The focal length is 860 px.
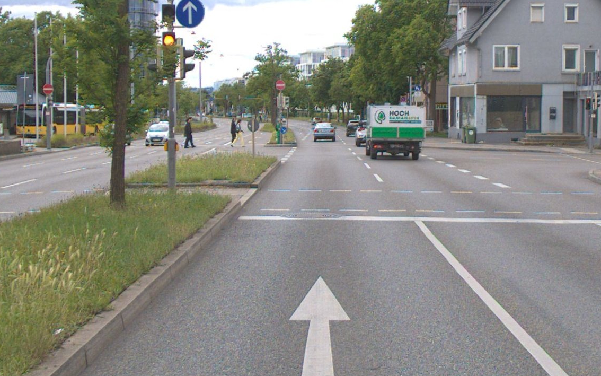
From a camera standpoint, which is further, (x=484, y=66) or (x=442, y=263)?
(x=484, y=66)

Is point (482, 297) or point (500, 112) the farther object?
point (500, 112)

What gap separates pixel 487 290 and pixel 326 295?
154cm

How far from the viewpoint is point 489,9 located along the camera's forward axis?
53905 mm

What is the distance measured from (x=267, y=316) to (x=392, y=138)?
88.3 ft

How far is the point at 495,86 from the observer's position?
5247 cm

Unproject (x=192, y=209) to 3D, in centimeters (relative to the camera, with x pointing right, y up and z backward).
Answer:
(-158, -30, -1270)

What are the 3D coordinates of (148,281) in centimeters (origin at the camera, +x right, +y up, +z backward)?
(-137, -80, -789)

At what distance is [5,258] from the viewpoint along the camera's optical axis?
7.87 m

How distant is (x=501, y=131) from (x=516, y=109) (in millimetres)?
7300

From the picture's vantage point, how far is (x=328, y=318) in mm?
7016

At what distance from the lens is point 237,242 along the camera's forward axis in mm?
11303

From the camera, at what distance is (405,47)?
67.3m

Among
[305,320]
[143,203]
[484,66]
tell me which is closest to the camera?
[305,320]

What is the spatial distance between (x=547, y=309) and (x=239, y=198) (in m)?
10.3

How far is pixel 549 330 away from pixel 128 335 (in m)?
3.21

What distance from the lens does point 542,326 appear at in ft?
22.0

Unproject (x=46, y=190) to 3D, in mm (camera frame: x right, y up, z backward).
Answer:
(-5900, -47, -20269)

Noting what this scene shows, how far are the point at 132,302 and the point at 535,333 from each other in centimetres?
318

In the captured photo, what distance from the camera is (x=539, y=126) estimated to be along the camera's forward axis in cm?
5271

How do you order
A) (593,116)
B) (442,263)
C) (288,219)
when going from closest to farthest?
1. (442,263)
2. (288,219)
3. (593,116)

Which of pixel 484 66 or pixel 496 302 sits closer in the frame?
pixel 496 302

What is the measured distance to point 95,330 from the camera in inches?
238
